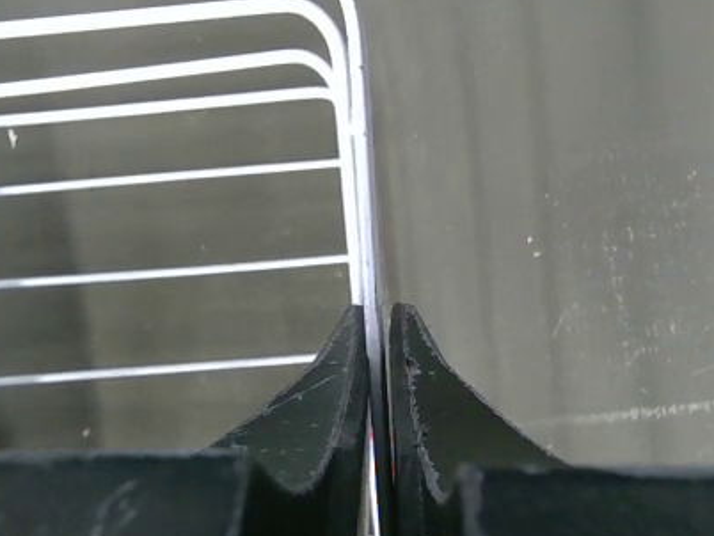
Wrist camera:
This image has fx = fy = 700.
**Question:** Point <153, 403> nearer to the lens than point <571, 109>? True or false?
**Answer:** False

**Question:** Camera distance of point <116, 302>? No need to be exact.
**Answer:** Measured from the camera, point <116, 302> is 25 cm away.

**Question:** how about point <150, 98>, is it farther than 9 cm from the camera
True or false?
**Answer:** True

**Question:** Checking: how far is point <31, 98> from my camera right now? No need to be exact.
**Answer:** The z-distance from the camera to point <31, 98> is 24 cm.

**Question:** What's the z-distance of point <285, 275> from the camera? No need to be exact.
**Answer:** The scene depth at point <285, 275> is 24 cm.

